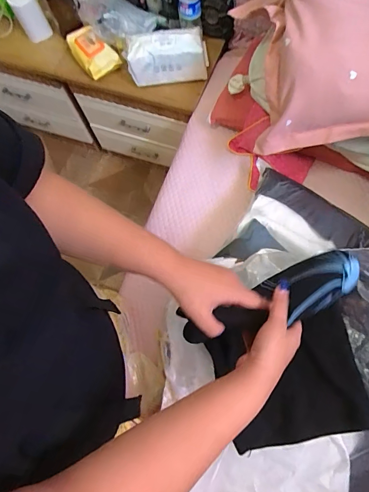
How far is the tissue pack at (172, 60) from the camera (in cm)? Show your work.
Edge pixels: (126, 60), (206, 52)
Real size: about 23.7 cm
Size in pixels = sqrt((206 - 126)^2 + (60 - 52)^2) = 80 px
Focal length: about 350 px
Distance from the camera = focal length * real size / size in pixels = 350 * 23.7 / 80 = 103.7 cm
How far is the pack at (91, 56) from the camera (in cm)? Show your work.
Edge pixels: (73, 31), (110, 72)
Real size: about 16.8 cm
Size in pixels = sqrt((110 - 73)^2 + (72 - 31)^2) = 55 px
Distance from the camera = focal length * real size / size in pixels = 350 * 16.8 / 55 = 106.9 cm
